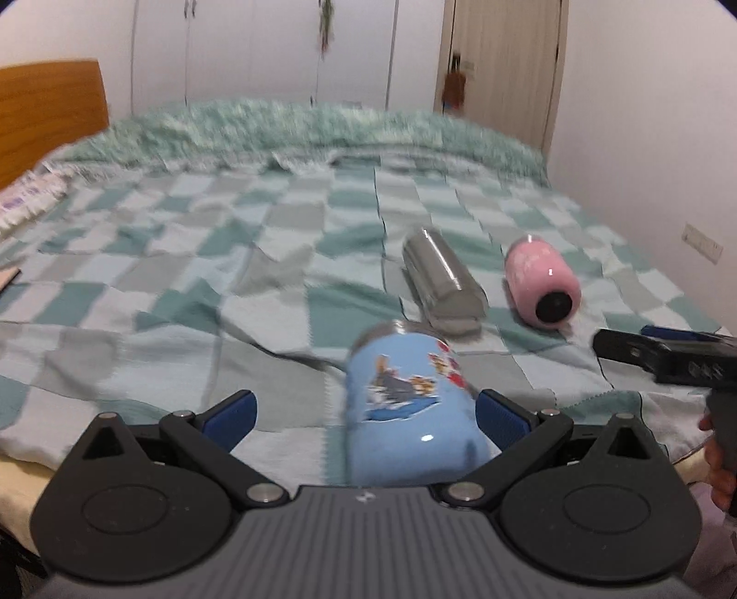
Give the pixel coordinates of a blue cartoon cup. (408, 406)
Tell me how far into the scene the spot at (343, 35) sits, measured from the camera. It's roughly 63.2 in from the lens.
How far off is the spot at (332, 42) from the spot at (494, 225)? Roughly 70.4 in.
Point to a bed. (138, 285)
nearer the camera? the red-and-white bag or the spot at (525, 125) I don't see a red-and-white bag.
